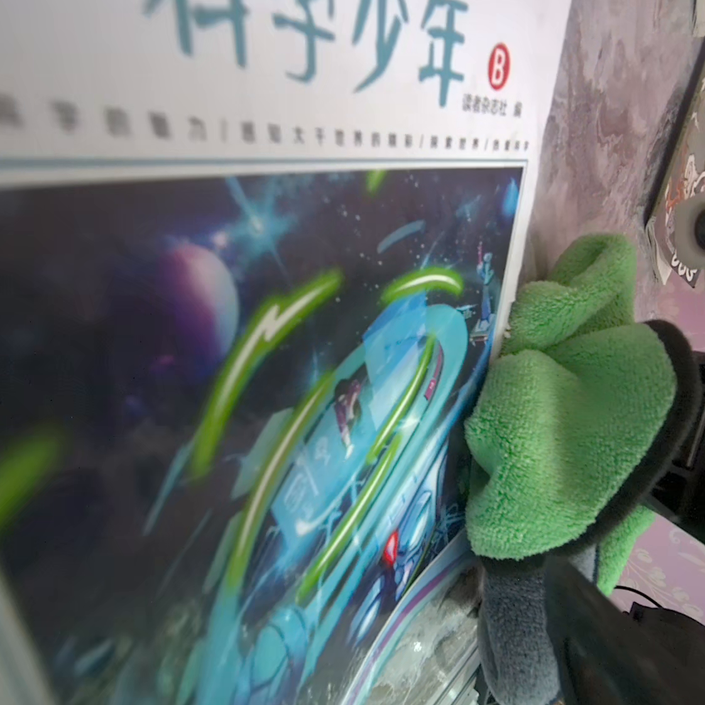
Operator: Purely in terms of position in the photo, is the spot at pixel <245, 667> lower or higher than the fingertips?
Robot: lower
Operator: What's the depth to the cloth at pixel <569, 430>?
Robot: 0.158 m
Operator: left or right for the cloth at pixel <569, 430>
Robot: right
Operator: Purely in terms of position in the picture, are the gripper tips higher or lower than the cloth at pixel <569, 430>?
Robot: lower
